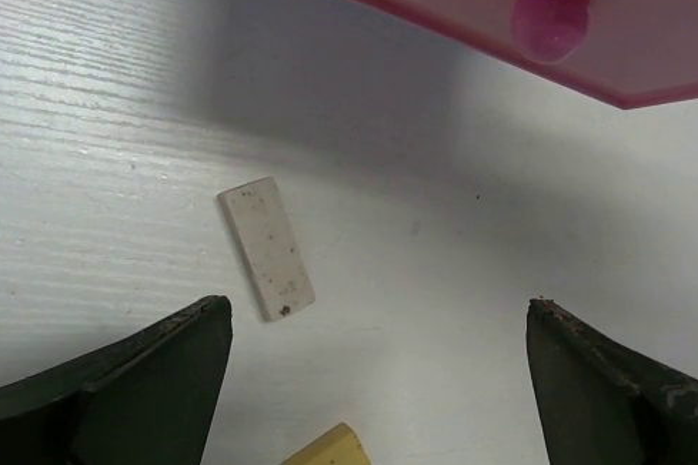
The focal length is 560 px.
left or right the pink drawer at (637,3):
right
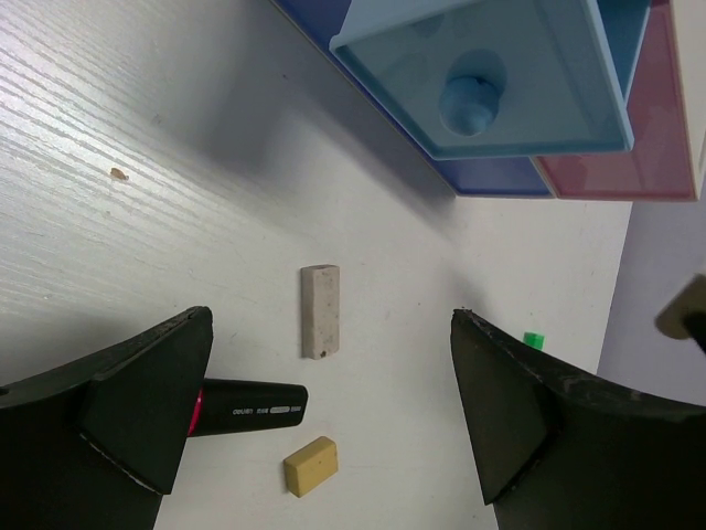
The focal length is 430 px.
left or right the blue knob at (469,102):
right
